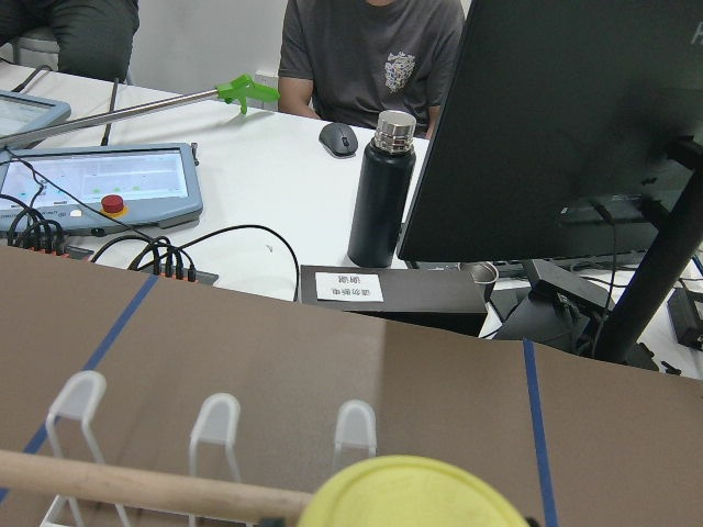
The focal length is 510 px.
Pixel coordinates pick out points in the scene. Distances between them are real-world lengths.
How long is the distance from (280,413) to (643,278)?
417 mm

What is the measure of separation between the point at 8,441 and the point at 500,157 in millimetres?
479

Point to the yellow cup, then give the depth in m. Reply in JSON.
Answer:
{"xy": [412, 497], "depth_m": 0.166}

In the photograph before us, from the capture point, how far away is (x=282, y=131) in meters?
1.073

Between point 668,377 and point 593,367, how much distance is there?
8.1cm

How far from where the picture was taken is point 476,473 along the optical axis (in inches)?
16.24

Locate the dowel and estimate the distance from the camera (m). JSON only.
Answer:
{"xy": [143, 483], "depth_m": 0.201}

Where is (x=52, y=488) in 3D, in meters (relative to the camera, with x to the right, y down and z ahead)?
(-0.119, 0.090, 0.200)

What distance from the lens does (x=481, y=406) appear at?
1.529 feet

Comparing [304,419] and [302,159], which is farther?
[302,159]

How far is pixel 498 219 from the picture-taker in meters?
0.547

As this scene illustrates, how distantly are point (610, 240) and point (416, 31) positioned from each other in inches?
33.26

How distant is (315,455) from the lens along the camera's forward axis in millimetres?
407

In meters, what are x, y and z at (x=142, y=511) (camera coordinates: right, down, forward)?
(-0.147, 0.174, 0.354)

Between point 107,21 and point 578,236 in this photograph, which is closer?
point 578,236

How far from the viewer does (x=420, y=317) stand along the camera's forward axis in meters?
0.610

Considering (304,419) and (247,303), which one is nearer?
(304,419)

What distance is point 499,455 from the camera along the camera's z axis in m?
0.429

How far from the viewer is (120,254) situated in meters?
0.708
